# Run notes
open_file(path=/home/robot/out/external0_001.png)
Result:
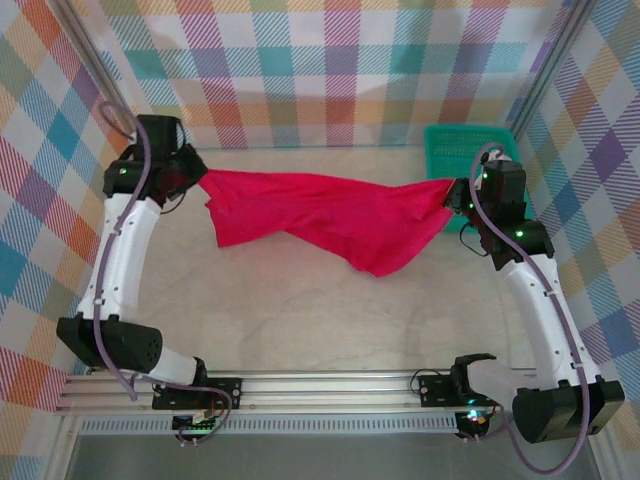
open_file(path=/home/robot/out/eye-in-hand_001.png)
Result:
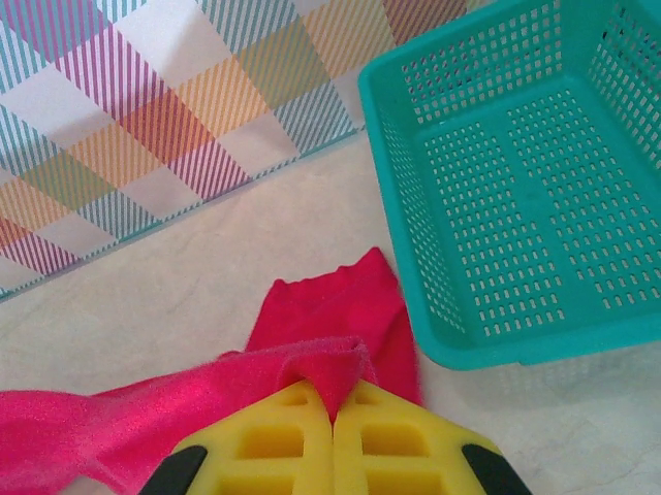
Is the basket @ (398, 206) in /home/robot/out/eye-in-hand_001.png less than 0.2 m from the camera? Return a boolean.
false
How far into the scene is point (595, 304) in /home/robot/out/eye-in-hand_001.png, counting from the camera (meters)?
0.345 m
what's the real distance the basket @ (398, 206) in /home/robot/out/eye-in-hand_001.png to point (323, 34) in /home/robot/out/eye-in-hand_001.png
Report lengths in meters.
0.250 m
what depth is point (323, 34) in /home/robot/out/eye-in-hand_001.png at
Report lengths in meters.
0.464 m
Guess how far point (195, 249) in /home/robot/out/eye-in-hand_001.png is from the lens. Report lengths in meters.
0.581 m
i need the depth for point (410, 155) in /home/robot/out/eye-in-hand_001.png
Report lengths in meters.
0.471 m
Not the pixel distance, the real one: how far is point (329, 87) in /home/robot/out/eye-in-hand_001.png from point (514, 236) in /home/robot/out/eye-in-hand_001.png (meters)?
0.292 m
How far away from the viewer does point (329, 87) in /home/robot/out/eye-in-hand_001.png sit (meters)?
0.519 m
